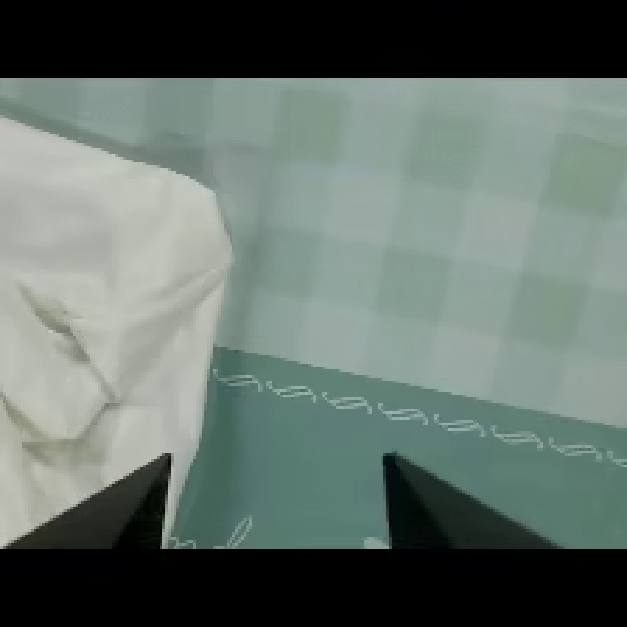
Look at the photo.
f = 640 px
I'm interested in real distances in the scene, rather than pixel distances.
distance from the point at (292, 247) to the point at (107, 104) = 140 millimetres
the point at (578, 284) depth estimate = 377 millimetres
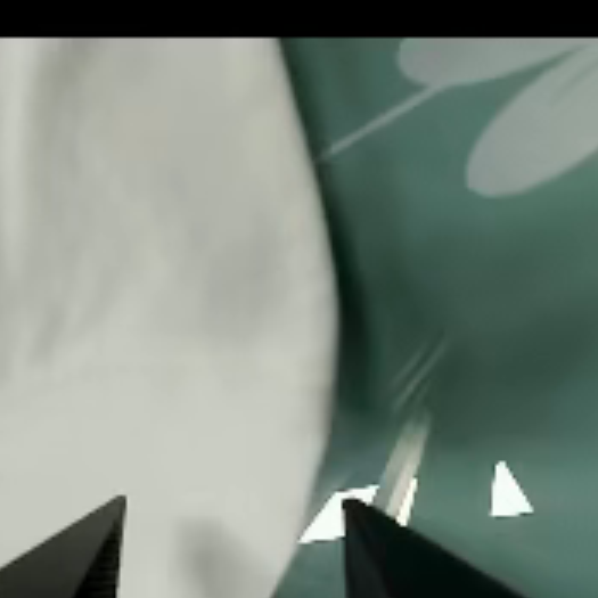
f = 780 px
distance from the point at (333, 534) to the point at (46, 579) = 72 millimetres
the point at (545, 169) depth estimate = 128 millimetres
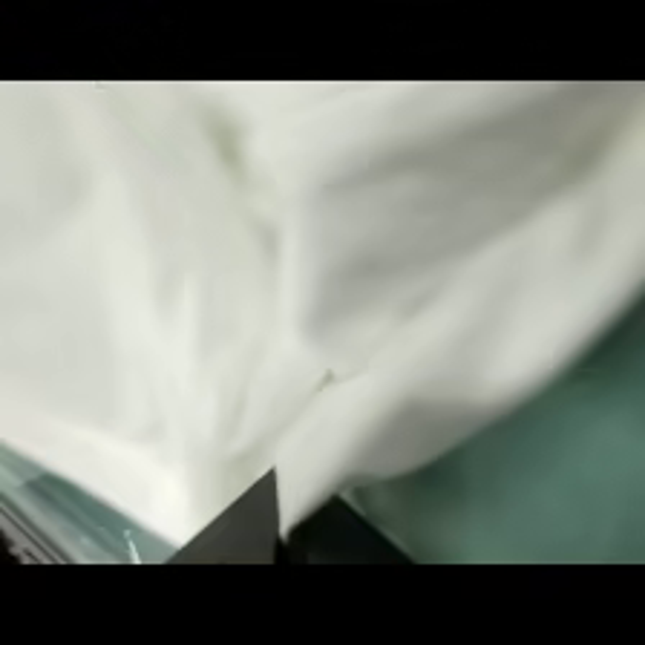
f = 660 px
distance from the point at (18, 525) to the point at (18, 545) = 25 millimetres
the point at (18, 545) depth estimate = 625 millimetres
